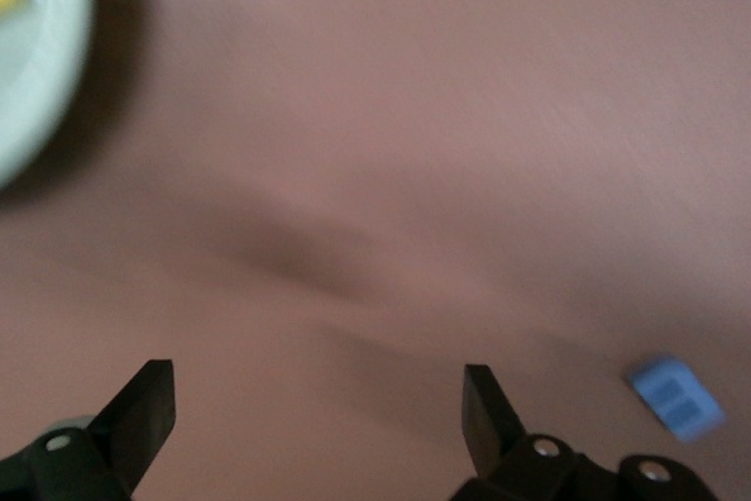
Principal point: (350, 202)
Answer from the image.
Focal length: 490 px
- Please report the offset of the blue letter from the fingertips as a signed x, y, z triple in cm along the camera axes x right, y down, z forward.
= (16.1, 2.7, 5.8)
